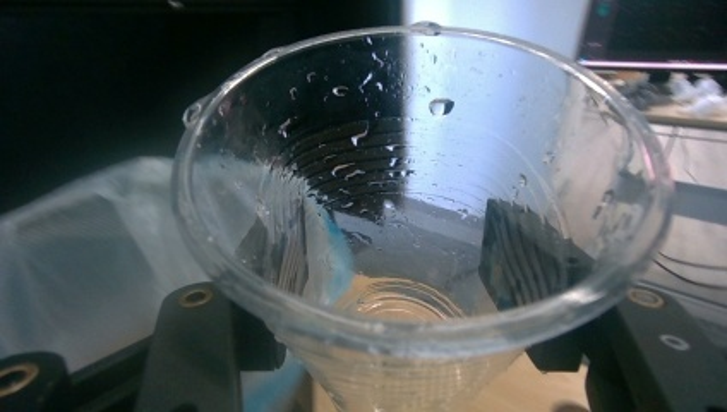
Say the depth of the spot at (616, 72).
about 53.1 inches

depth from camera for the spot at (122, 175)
about 12.6 inches

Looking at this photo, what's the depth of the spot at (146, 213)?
about 12.7 inches

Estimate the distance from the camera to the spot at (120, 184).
about 12.5 inches

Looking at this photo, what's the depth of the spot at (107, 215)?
about 12.2 inches

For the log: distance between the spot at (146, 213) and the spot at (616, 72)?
about 62.9 inches

